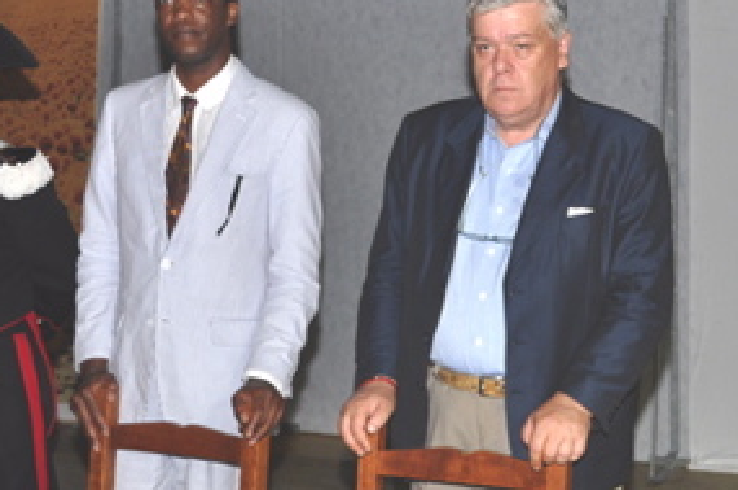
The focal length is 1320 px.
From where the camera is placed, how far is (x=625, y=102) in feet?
18.1

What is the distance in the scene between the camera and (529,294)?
2355 mm

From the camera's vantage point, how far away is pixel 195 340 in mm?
2791

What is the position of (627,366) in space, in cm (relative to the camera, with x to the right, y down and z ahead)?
(45, 21, 226)

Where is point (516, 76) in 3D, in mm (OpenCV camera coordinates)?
(262, -299, 2321)

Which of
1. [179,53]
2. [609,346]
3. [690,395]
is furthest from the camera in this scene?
[690,395]

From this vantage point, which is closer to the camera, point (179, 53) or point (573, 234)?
point (573, 234)

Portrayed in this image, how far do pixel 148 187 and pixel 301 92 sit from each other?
3.44 metres

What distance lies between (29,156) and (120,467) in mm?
807

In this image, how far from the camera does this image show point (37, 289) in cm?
322

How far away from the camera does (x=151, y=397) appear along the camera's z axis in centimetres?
284

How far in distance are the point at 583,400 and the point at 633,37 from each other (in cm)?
356

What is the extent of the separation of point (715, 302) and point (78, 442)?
9.52 ft

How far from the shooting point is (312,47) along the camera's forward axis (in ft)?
20.4

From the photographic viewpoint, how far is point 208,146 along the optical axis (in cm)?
284

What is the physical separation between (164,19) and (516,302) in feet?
3.32

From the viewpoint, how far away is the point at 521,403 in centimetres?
235

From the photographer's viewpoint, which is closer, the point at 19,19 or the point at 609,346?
the point at 609,346

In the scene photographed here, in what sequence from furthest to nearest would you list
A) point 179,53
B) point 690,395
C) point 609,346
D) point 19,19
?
point 19,19 > point 690,395 > point 179,53 > point 609,346

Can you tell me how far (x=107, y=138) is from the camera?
298cm

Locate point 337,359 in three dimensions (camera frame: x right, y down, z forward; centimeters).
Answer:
(-14, 53, 616)

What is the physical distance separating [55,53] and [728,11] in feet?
10.9

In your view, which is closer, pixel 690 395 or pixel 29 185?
pixel 29 185
